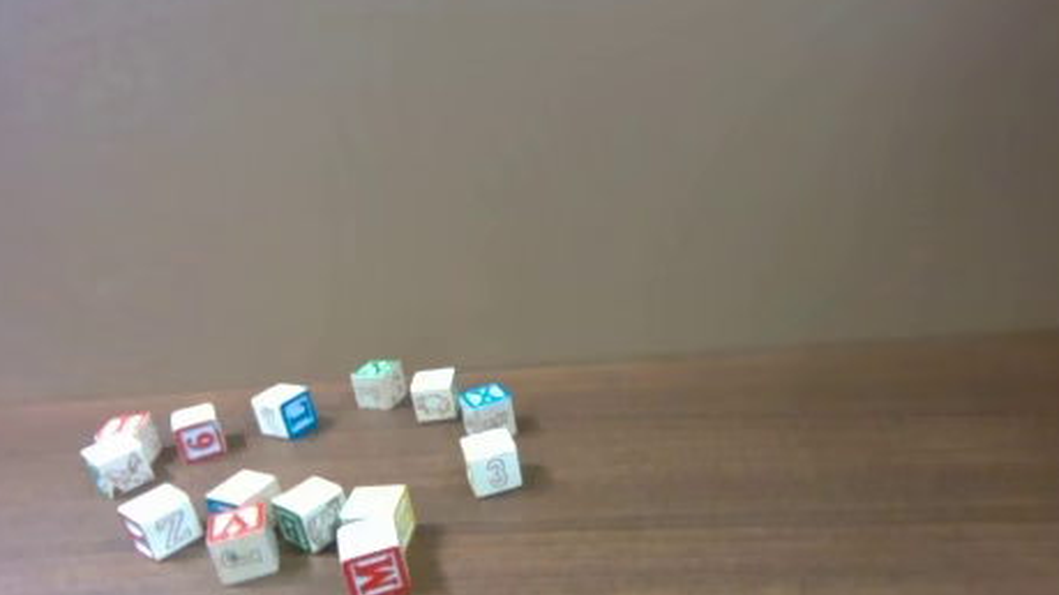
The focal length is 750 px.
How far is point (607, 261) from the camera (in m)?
0.602
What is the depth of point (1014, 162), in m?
0.556
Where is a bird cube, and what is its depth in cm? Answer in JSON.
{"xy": [492, 464], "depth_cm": 45.9}
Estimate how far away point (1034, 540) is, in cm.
37.9
